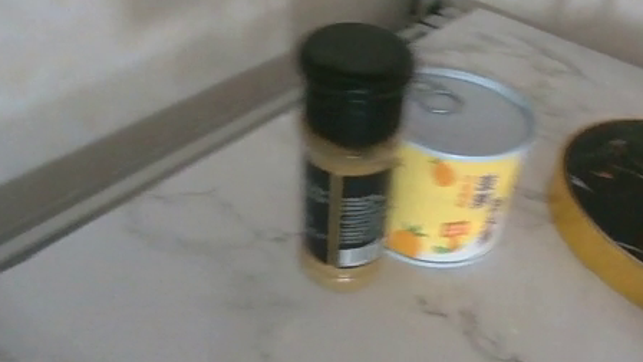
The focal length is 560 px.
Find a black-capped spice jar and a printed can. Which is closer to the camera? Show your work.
Black-capped spice jar: at (353, 154), depth ≈ 19.2 cm
Printed can: at (462, 183), depth ≈ 22.8 cm
Depths: 19.2 < 22.8
Answer: black-capped spice jar
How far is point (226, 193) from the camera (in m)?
0.282
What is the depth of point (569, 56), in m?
0.451
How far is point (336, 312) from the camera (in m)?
0.235
